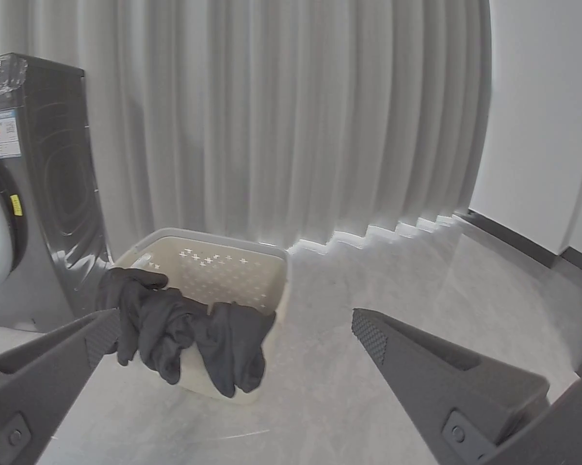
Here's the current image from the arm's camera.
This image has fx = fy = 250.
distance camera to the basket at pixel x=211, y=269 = 0.694m
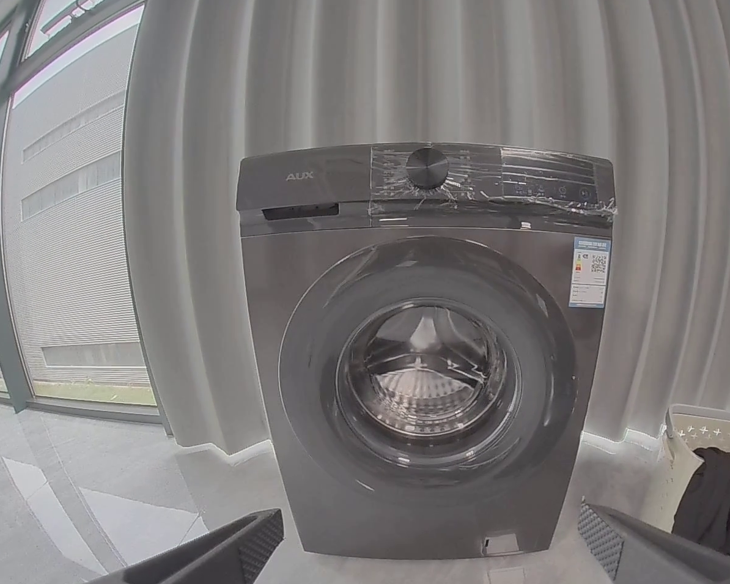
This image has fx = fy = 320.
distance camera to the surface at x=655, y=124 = 0.699m
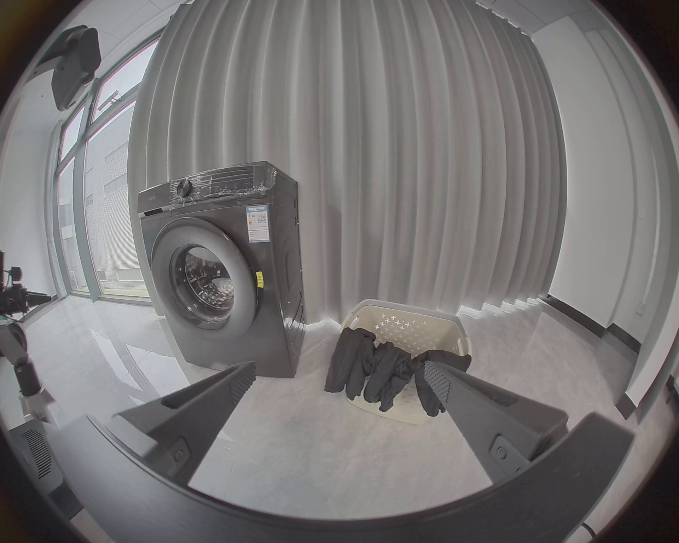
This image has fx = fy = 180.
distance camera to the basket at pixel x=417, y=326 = 0.655m
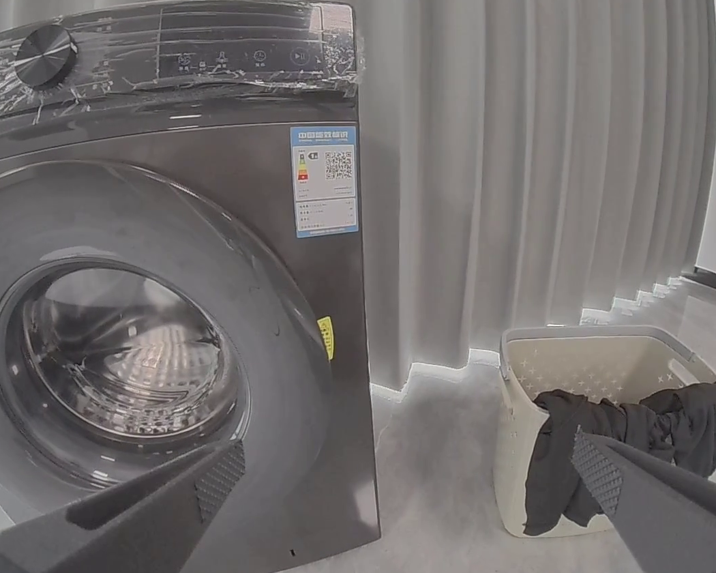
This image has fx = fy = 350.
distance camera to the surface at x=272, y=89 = 0.298m
